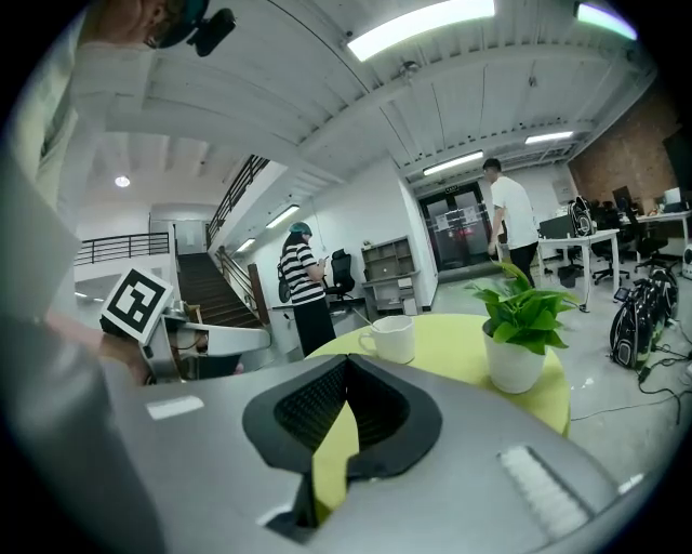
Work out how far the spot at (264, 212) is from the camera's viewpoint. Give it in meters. ~3.414 meters
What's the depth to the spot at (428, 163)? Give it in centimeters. ~271.0 centimeters
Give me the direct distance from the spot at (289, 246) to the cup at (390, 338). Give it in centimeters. ~115.0 centimeters
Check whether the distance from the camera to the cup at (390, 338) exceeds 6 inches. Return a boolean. true
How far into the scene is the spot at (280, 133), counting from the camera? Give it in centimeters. ~163.2 centimeters
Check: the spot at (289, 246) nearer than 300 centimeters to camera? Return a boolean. true
